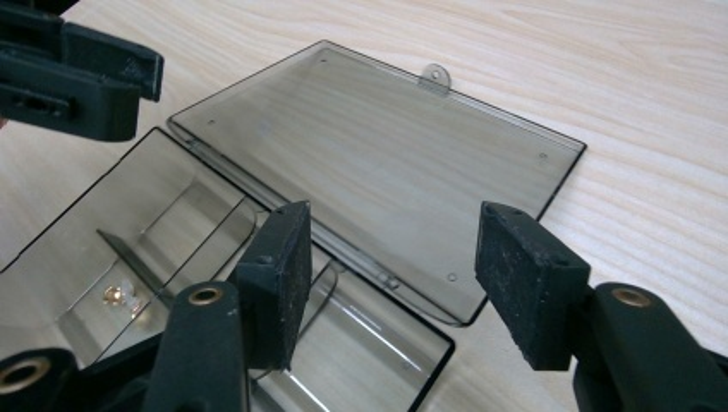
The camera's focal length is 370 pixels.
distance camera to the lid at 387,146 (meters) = 0.215
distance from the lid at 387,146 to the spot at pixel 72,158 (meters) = 0.228
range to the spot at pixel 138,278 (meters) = 0.206
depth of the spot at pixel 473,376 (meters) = 0.154
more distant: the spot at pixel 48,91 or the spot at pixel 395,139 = spot at pixel 395,139
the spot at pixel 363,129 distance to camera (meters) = 0.224
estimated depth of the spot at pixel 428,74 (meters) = 0.233
